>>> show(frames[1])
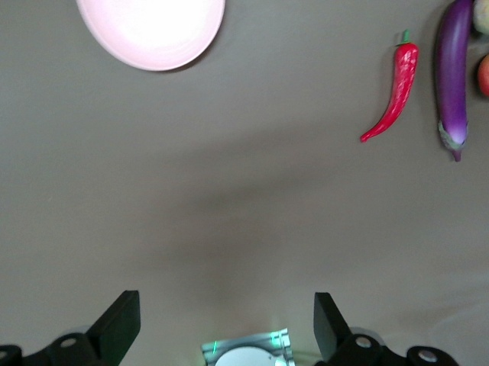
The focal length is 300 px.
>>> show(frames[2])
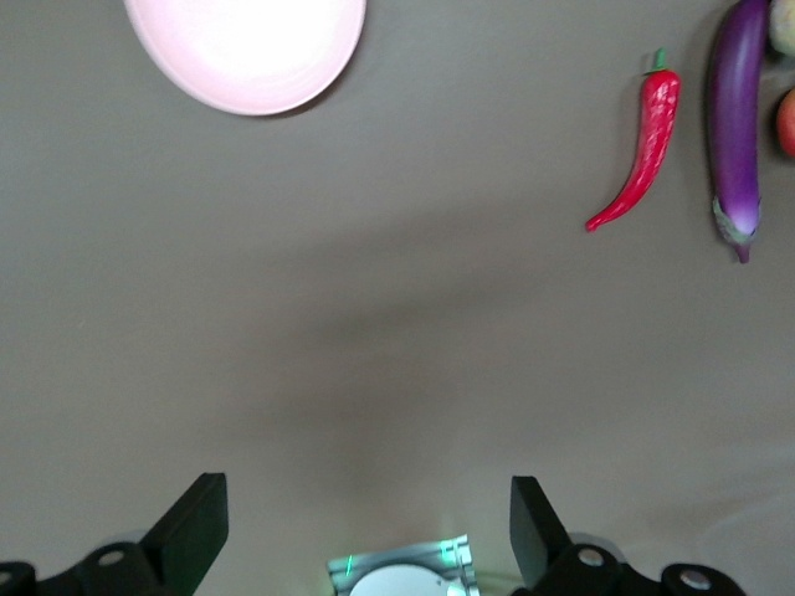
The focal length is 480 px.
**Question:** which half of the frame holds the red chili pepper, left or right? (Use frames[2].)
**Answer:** right

